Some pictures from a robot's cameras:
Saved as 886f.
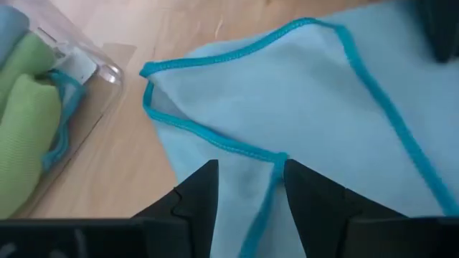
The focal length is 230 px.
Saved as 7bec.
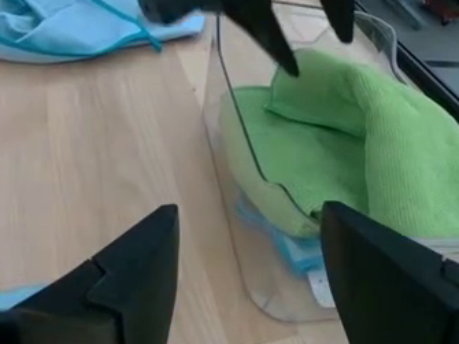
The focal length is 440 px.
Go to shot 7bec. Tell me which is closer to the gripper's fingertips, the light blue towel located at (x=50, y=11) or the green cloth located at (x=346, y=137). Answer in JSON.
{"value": "green cloth"}
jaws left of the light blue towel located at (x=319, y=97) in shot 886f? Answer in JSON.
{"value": true}
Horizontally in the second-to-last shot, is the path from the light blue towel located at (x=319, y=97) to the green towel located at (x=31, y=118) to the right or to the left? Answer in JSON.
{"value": "left"}
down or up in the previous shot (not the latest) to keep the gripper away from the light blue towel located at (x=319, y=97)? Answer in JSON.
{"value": "down"}
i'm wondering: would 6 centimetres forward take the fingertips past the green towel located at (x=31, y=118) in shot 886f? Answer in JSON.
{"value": false}
